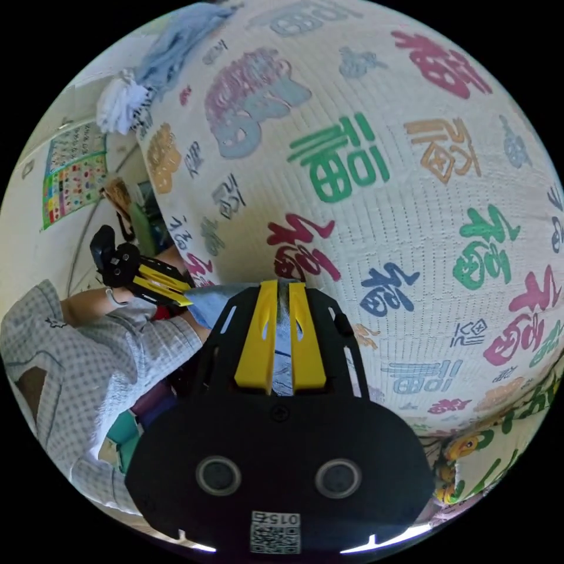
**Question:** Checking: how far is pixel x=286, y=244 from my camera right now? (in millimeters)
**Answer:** About 204mm.

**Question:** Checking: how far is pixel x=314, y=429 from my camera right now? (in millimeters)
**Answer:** About 39mm.

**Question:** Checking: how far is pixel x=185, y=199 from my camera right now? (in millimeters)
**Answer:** About 261mm.

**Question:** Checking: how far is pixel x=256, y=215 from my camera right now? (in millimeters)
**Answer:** About 203mm.

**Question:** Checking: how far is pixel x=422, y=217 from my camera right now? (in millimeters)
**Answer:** About 111mm.

